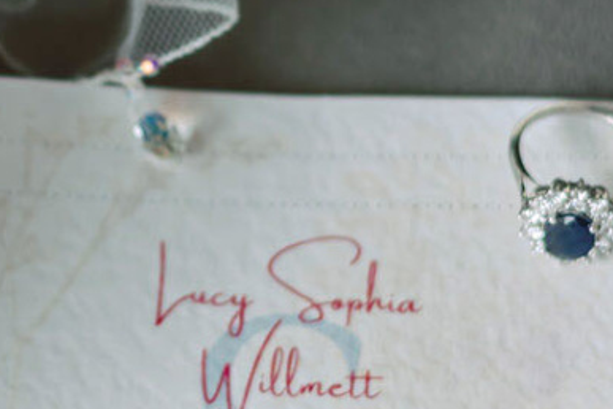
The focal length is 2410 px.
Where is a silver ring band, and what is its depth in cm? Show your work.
Location: (574, 197)
Opposite edges: (564, 259), (588, 102)
Apparent size = sqrt((588 - 564)**2 + (259 - 102)**2) = 159 px
True size ~ 2.2 cm
Distance = focal length * true size / apparent size = 2410 * 2.2 / 159 = 33.3 cm
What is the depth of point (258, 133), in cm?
34.8
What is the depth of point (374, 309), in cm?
34.0
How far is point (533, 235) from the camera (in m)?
0.340
